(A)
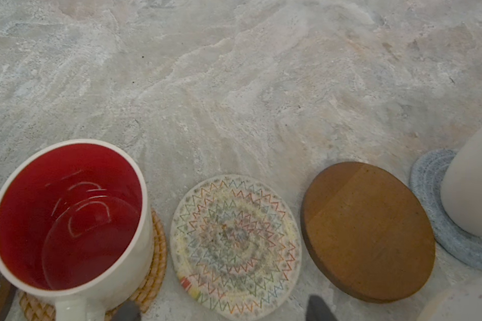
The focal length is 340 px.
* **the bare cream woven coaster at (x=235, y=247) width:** 102 mm
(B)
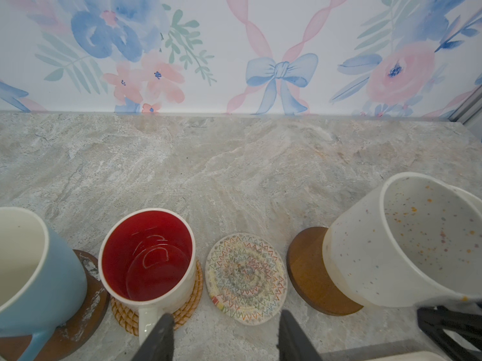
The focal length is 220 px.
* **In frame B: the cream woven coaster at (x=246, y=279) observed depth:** 271 mm
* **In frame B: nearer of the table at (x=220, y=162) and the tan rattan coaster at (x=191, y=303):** The tan rattan coaster
